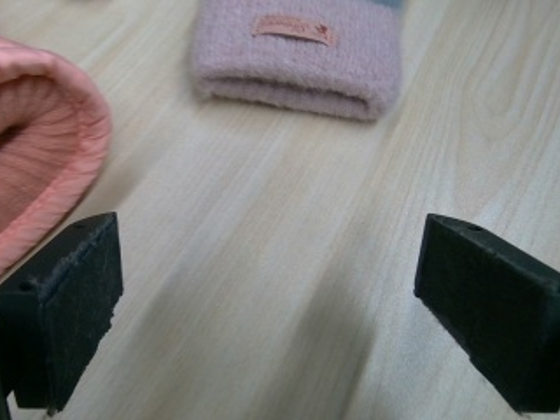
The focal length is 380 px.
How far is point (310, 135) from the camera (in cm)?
14.6
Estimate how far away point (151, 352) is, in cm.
11.3
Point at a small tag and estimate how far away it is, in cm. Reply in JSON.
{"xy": [291, 27], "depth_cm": 14.0}
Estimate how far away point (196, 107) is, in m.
0.150
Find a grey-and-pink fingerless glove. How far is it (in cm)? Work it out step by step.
Pixel: (300, 55)
Edge pixels: (193, 60), (399, 60)
Span in the image = 399 - 193 = 206 px
Actual span ≈ 8.0 cm
Depth = focal length · actual span / span in the image = 380 · 8.0 / 206 = 14.8 cm
